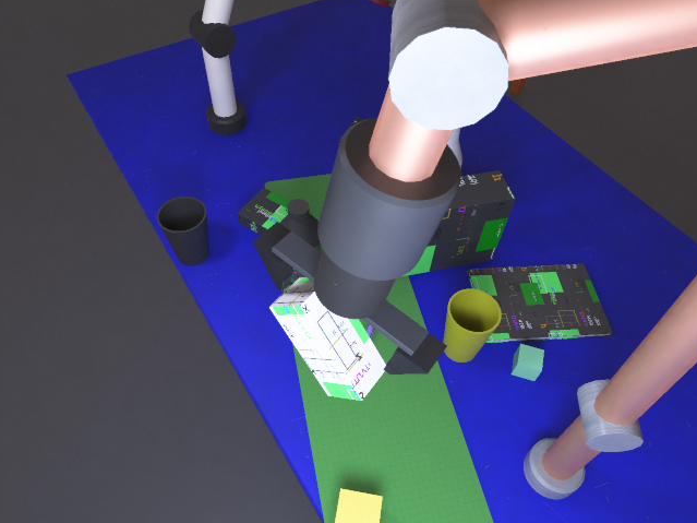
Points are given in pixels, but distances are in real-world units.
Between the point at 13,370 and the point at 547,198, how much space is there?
5.196ft

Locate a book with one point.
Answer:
[542,302]

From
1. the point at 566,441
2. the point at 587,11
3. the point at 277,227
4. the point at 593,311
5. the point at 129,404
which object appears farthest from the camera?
the point at 129,404

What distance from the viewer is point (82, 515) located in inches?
56.33

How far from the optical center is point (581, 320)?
2.798ft

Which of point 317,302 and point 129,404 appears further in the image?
point 129,404

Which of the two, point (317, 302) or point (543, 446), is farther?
point (543, 446)

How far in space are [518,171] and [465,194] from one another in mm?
307

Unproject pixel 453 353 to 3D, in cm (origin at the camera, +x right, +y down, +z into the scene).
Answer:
(15.0, 13.1, 79.6)

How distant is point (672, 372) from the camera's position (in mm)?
451

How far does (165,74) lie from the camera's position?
3.975 feet

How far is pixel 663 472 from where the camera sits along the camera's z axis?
726mm

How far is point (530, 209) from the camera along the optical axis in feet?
3.297

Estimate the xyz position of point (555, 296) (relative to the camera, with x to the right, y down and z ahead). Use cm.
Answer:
(32.6, 5.5, 87.9)

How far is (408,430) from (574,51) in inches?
23.46

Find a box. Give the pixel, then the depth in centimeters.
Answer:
[263,211], 93.7 centimeters

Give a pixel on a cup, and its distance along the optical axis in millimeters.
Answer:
(470, 317), 807 millimeters

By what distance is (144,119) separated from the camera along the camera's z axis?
111.8cm

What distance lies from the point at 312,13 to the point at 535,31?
4.181 ft

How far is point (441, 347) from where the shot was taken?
42.0 centimetres
